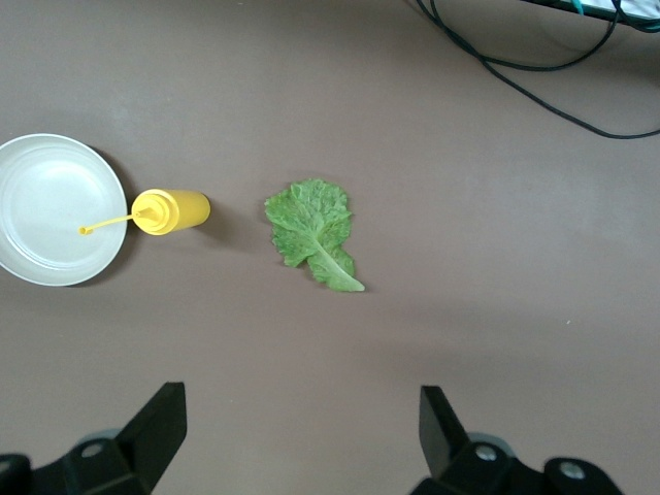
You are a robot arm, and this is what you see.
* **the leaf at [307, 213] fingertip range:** 39 cm.
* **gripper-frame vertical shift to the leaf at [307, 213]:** 6 cm up.
